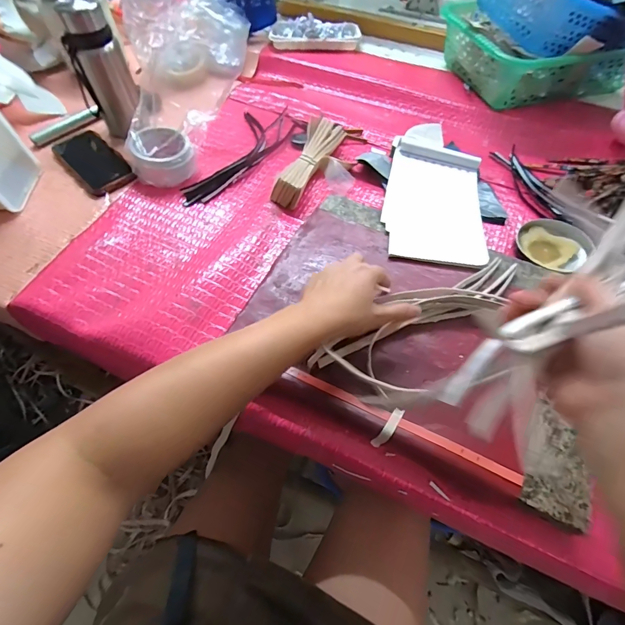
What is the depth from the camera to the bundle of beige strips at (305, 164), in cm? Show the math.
Edge pixels: (332, 120), (283, 208)
Physical size across the view ≈ 16.7 cm
Size in the image = √((332 − 283)² + (208 − 120)²) = 101 px
Focal length ≈ 360 px
Depth = focal length × physical size / size in the image = 360 × 16.7 / 101 = 59.5 cm
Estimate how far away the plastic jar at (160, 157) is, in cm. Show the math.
Edge pixels: (130, 157), (195, 157)
Physical size across the view ≈ 10.7 cm
Size in the image = 195 − 130 = 65 px
Depth = focal length × physical size / size in the image = 360 × 10.7 / 65 = 59.3 cm
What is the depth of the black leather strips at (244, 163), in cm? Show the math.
Edge pixels: (183, 205), (296, 119)
Physical size across the view ≈ 24.6 cm
Size in the image = √((296 − 183)² + (205 − 119)²) = 142 px
Depth = focal length × physical size / size in the image = 360 × 24.6 / 142 = 62.4 cm
